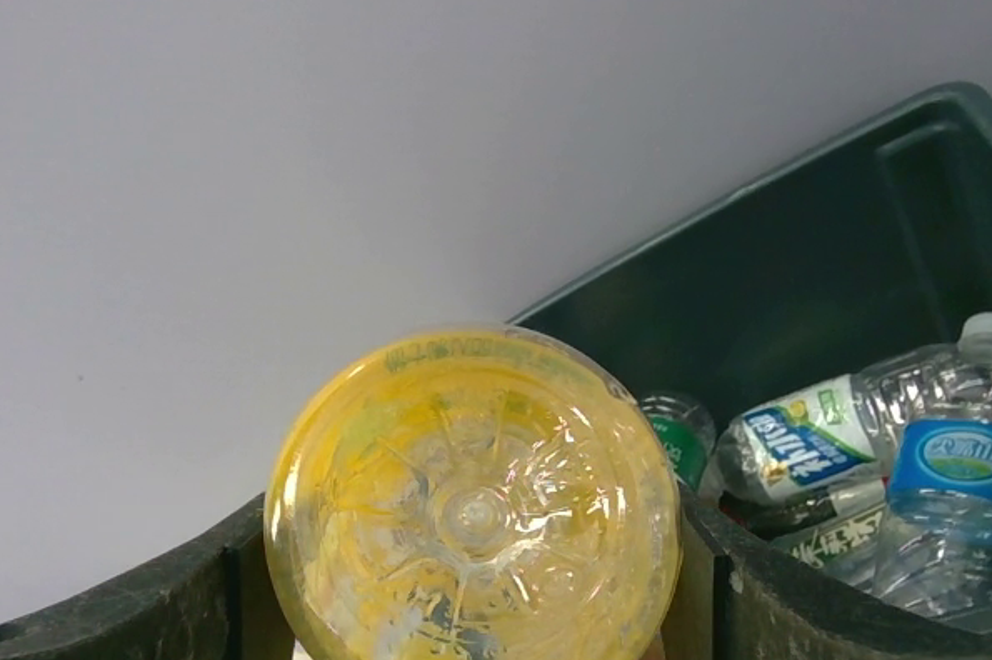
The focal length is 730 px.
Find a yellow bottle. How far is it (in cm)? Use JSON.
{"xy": [474, 494], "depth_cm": 11.1}
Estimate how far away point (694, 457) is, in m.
0.46
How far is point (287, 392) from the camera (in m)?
0.56
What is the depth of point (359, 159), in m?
0.41
